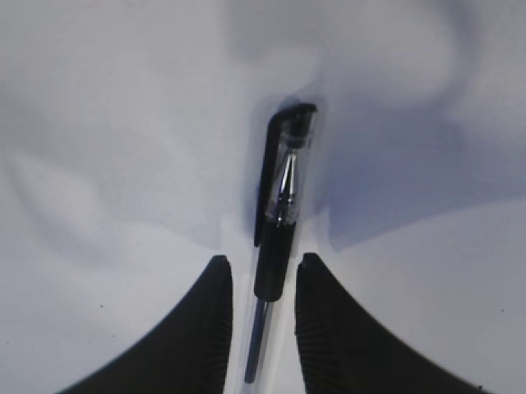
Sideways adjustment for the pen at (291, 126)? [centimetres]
right: 0.9 centimetres
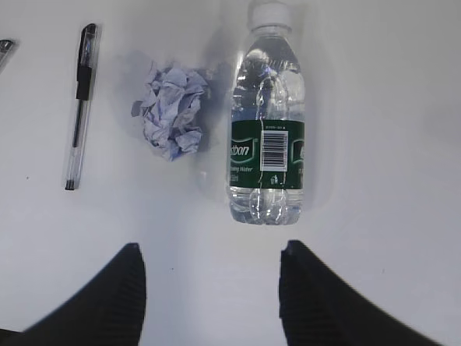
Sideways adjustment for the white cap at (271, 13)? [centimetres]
right: 5.4 centimetres
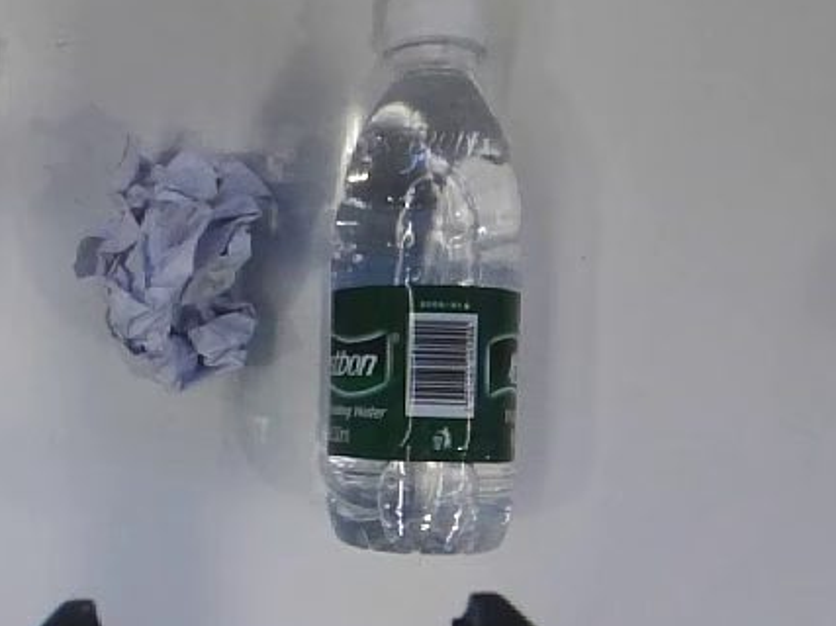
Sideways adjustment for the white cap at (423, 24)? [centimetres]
right: 5.1 centimetres
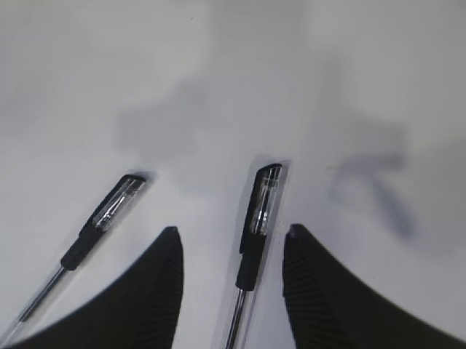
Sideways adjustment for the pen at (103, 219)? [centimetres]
left: 7.1 centimetres
